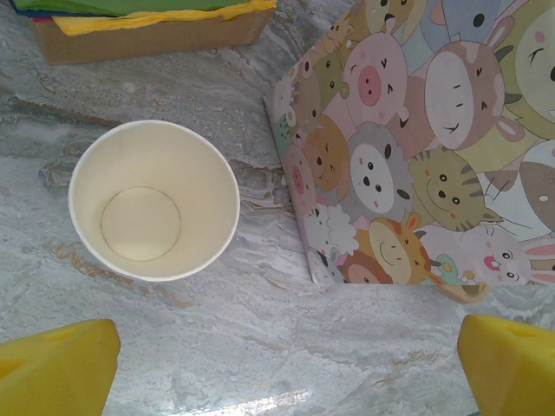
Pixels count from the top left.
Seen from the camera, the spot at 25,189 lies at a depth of 26cm.
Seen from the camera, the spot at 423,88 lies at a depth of 19cm.
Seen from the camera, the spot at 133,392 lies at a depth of 27cm.
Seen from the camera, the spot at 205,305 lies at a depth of 31cm.
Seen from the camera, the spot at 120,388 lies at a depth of 27cm.
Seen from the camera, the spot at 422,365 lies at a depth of 41cm.
